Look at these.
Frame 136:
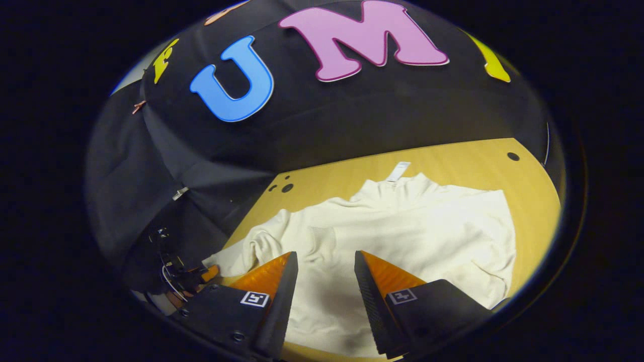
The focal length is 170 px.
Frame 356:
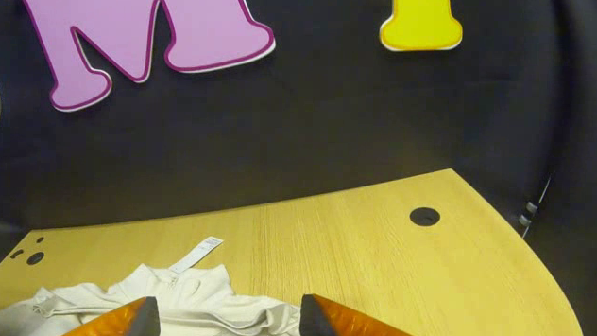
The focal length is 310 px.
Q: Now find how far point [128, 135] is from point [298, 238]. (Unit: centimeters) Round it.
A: Roughly 35 cm.
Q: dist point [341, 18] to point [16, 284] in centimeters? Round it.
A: They're about 86 cm apart.
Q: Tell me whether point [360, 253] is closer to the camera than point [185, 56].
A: No.
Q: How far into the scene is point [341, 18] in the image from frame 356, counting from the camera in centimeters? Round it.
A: I'd say 39 cm.
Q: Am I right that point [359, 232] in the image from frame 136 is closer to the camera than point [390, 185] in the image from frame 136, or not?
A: Yes.
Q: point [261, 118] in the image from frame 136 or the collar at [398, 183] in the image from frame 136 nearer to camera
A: Going with the collar at [398, 183] in the image from frame 136.
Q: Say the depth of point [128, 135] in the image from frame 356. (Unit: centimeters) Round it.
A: Around 44 cm.
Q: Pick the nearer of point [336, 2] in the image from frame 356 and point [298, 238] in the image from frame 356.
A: Pretty sure it's point [336, 2] in the image from frame 356.
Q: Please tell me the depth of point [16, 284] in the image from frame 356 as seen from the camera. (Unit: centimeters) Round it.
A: Roughly 40 cm from the viewpoint.
